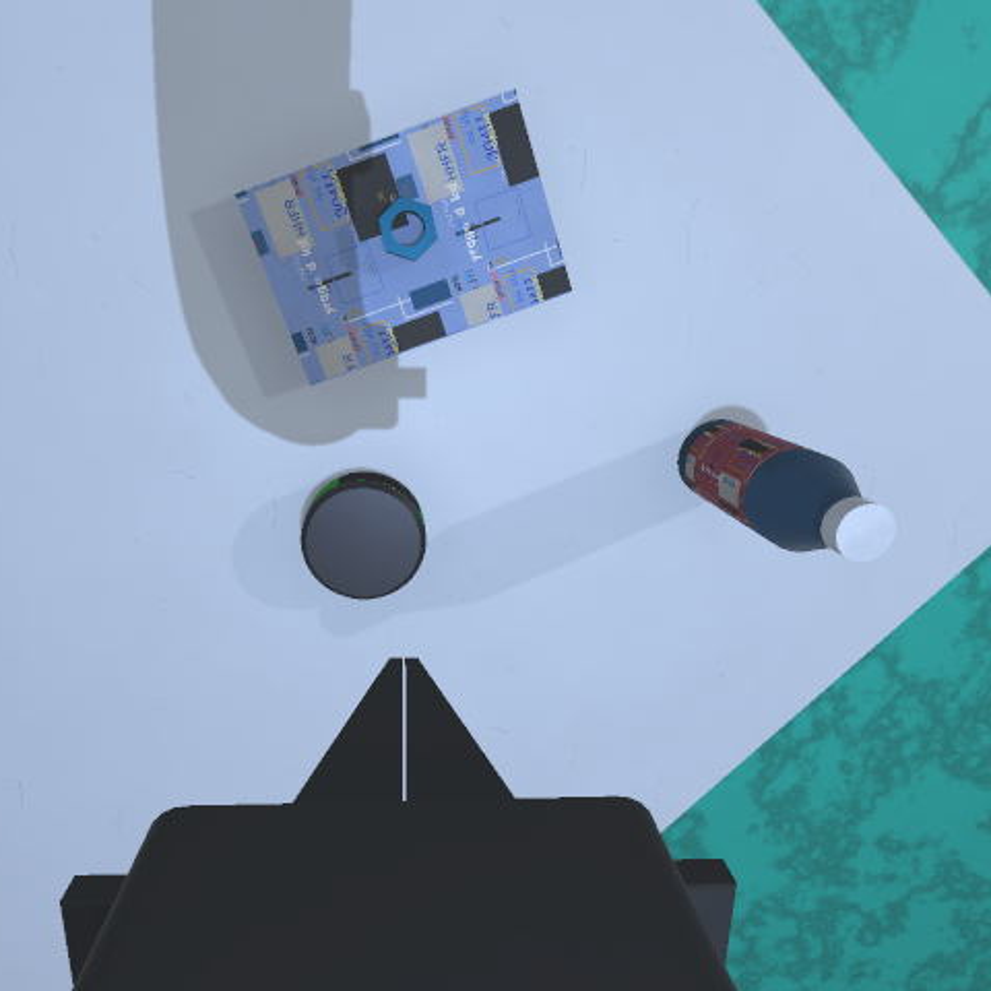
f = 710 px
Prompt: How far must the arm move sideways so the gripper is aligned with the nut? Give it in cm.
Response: Right: 0.7 cm.

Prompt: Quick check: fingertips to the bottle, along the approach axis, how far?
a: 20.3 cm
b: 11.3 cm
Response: a: 20.3 cm

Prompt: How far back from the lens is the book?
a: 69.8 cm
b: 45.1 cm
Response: b: 45.1 cm

